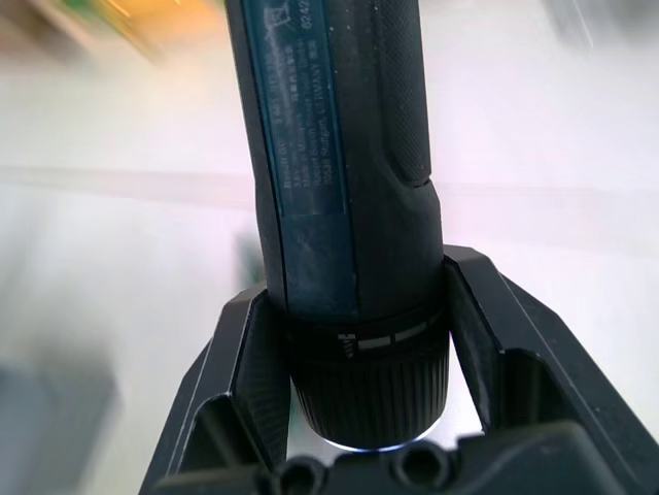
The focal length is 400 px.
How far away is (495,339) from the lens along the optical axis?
0.200ft

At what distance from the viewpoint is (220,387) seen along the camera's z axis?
0.06m

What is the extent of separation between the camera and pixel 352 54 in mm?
62

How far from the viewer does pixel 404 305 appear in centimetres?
7.3

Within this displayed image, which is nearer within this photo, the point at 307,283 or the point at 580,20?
the point at 307,283

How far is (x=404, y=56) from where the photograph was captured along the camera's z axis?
66 millimetres

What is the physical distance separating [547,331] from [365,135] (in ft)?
0.14

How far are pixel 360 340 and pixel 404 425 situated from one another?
0.98 inches

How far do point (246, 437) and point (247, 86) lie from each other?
0.186 ft

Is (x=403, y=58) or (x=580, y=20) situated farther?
(x=580, y=20)

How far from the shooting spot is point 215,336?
0.07m

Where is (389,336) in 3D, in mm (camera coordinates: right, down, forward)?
(11, 17, 74)

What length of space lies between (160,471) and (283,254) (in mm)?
38

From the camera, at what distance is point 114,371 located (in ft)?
0.88

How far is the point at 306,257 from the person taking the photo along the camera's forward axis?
0.233 ft

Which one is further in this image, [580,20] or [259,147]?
[580,20]

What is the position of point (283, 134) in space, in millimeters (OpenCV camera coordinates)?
(-8, -18, 66)

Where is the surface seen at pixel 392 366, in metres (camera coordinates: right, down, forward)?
(0.012, 0.023, 0.077)

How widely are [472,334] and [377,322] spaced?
0.65 inches

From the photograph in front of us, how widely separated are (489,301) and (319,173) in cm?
3.5

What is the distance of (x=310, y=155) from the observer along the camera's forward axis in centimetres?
6.6
